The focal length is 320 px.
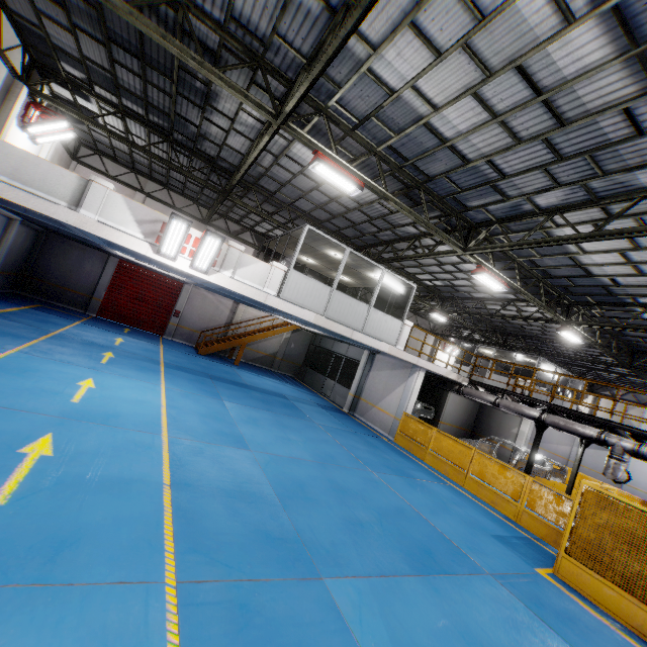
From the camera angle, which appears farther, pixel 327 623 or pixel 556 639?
pixel 556 639

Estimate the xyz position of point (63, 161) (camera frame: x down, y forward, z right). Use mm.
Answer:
(-8605, 17156, -13805)

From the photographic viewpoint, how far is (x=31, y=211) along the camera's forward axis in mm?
11273

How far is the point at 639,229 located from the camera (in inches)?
294

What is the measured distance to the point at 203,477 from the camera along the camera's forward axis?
19.8 feet

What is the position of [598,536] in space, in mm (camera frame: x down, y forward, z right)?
(4738, 7203, 6134)

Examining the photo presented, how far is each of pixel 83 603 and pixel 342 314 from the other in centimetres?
1111

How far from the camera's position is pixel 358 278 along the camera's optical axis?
17.2 m

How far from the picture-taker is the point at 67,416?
645 cm

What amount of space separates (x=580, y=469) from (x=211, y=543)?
39026mm

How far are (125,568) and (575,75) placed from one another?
10.1m

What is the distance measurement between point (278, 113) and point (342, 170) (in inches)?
84.6

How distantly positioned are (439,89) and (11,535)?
10088 millimetres

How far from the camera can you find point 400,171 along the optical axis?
10078 millimetres

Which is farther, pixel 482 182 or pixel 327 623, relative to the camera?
pixel 482 182

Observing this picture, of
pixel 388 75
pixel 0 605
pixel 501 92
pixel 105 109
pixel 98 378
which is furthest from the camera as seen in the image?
pixel 105 109

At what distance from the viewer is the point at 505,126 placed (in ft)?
23.9

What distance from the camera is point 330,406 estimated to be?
1848cm

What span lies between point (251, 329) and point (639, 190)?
2105 cm

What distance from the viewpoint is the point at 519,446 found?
16062 millimetres

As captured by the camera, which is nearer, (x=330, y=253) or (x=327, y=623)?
(x=327, y=623)

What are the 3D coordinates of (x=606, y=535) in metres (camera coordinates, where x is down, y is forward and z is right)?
(4.59, 7.01, 6.12)

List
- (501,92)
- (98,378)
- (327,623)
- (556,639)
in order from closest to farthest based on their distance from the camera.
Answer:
(327,623) → (556,639) → (501,92) → (98,378)
